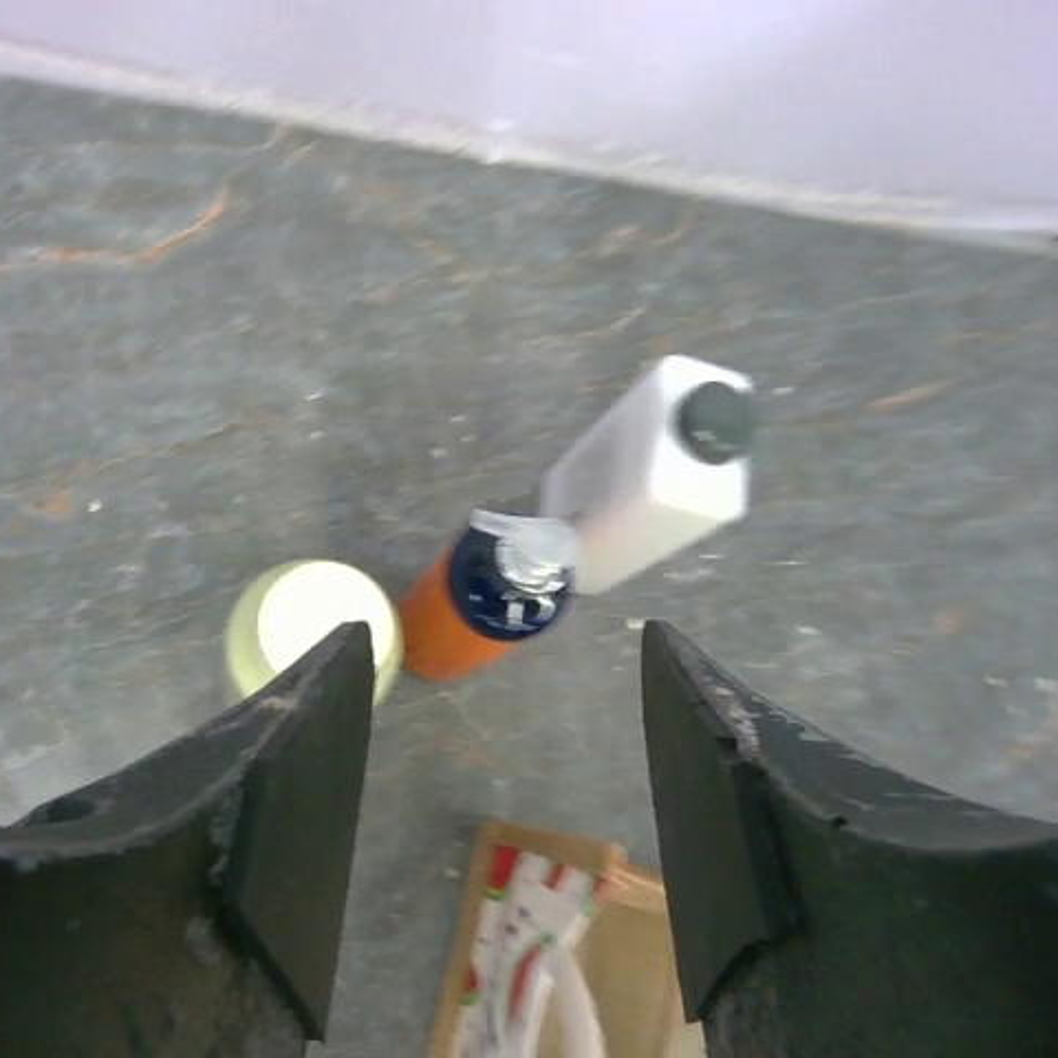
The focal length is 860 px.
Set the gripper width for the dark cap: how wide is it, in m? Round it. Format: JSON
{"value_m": 0.03}

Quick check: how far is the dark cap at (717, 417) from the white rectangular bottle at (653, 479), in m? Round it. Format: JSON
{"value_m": 0.04}

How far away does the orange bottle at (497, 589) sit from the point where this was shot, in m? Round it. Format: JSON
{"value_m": 0.35}

